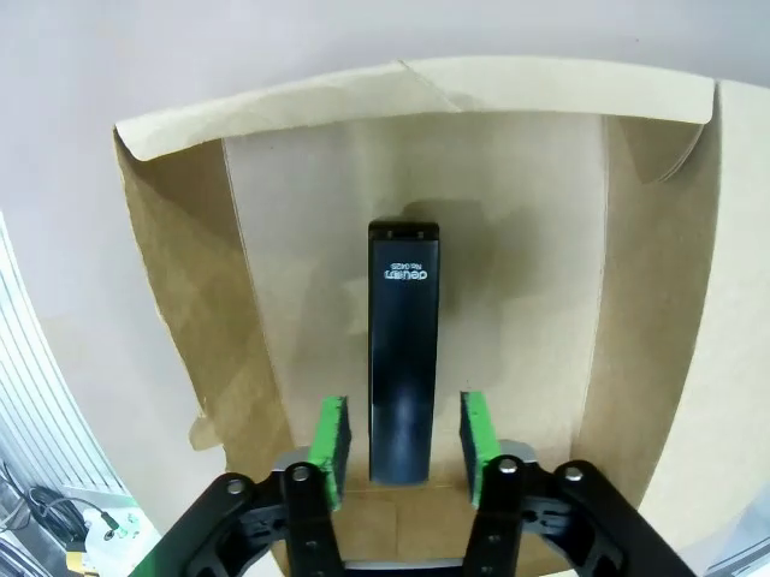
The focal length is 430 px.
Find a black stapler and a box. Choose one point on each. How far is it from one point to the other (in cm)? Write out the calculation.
Black stapler: at (403, 349), depth ≈ 17.7 cm
Box: at (650, 301), depth ≈ 16.4 cm
Offset in the image plane ≈ 10.9 cm
Depth offset = 17.7 - 16.4 = 1.3 cm
Distance = √(offset in the image plane² + depth offset²) = √(10.9² + 1.3²) = 11.0 cm
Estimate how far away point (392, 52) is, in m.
0.169
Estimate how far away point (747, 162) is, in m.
0.097
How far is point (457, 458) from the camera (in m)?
0.259
